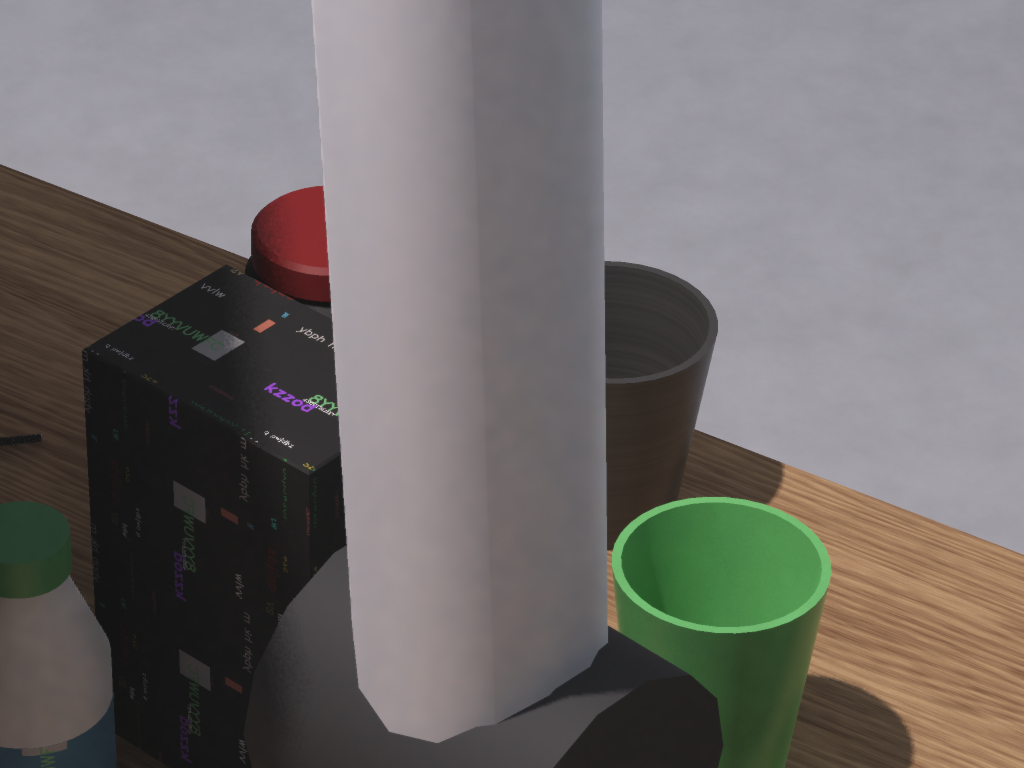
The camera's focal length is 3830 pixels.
Question: Where along the depth axis is pixel (635, 554), counting from the camera (meters)? No need to be exact.
Answer: 1.2

Question: As seen in the photo, which lies farther from the camera: the bolt seen at (21, 439) or pixel (773, 625)?
Answer: bolt seen at (21, 439)

Question: what is the distance from camera to pixel (1006, 308) minus the distance to the cup seen at (728, 587)
(in meters) No need to be exact.
Answer: 1.5

Question: Pick the nearer of pixel (991, 586) and pixel (264, 687).
Answer: pixel (264, 687)

Question: I need to know: is pixel (411, 238) over 0.5 meters from the camera? Yes or no?
Answer: yes

